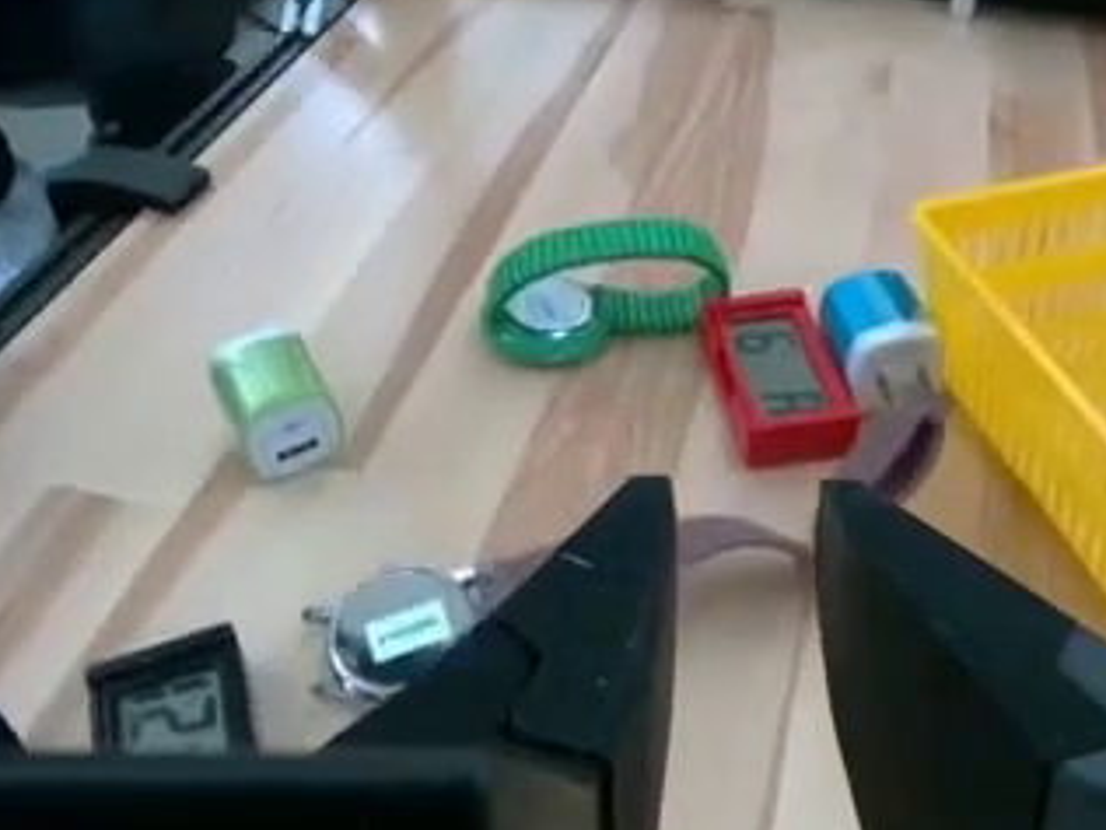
- Which way, right or left, would the green watch travel in the picture if someone kicked it straight away from the red gadget?
= left
- Which way should the camera pan to push the red gadget further from the centre of the view, left or right?
= left
